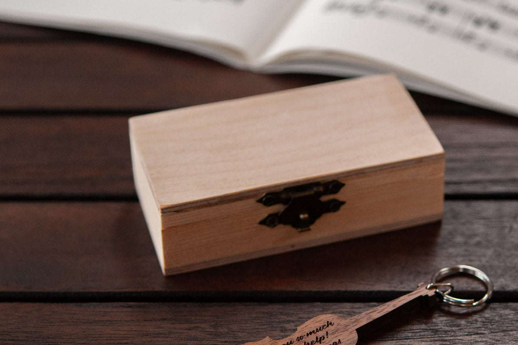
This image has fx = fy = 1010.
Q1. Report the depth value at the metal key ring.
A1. Around 389 millimetres.

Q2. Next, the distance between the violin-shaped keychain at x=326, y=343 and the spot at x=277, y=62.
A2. Around 181 millimetres.

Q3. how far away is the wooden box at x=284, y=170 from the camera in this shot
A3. Around 386 millimetres.

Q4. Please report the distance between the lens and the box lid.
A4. Around 399 millimetres.

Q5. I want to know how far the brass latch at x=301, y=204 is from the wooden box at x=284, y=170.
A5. Around 14 millimetres.

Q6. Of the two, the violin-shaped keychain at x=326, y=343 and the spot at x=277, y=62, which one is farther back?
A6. The spot at x=277, y=62.

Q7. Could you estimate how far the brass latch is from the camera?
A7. Around 385 millimetres.

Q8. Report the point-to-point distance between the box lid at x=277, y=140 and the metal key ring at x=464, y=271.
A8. Around 89 millimetres.

